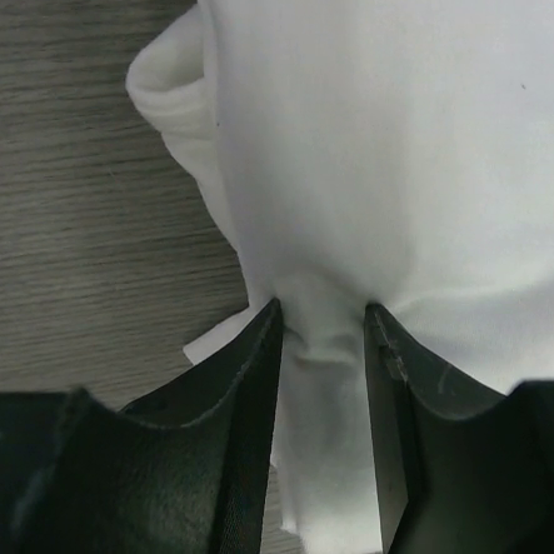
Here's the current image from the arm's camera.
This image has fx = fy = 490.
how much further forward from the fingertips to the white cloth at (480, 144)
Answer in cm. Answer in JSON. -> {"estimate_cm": 3.0}
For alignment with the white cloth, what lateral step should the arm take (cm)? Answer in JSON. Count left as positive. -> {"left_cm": -4.4}
